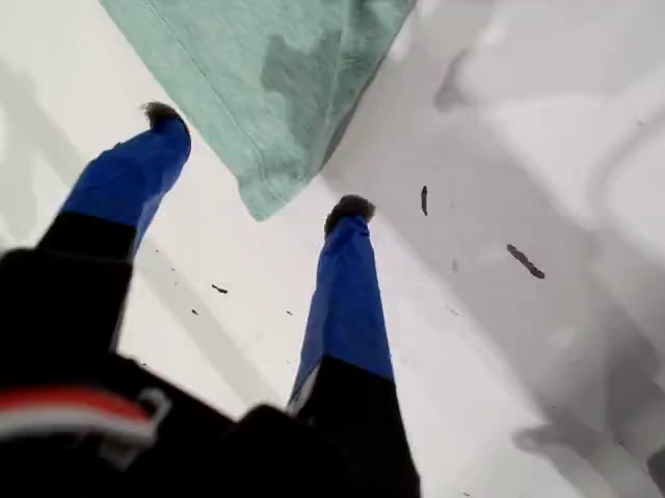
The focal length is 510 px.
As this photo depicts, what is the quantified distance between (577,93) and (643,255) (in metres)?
0.053

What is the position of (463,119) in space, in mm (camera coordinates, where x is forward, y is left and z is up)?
(160, -42, 40)

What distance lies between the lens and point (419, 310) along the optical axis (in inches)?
8.06

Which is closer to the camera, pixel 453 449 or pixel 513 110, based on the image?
pixel 513 110

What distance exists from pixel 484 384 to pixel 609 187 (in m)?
0.095

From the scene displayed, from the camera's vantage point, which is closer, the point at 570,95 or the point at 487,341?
the point at 570,95

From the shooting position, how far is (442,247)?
0.185 metres

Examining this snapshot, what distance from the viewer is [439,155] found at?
0.169 metres

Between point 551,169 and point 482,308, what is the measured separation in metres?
0.059

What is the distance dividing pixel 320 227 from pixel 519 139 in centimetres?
8.4

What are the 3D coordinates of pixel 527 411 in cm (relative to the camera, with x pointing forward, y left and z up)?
(20.4, -7.8, -6.5)

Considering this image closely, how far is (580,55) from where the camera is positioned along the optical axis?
137 millimetres

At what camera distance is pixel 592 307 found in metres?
0.170

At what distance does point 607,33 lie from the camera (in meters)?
0.131

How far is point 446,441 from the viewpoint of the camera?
236 millimetres

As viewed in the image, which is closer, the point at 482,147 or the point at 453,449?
the point at 482,147

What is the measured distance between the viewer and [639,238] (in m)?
0.153
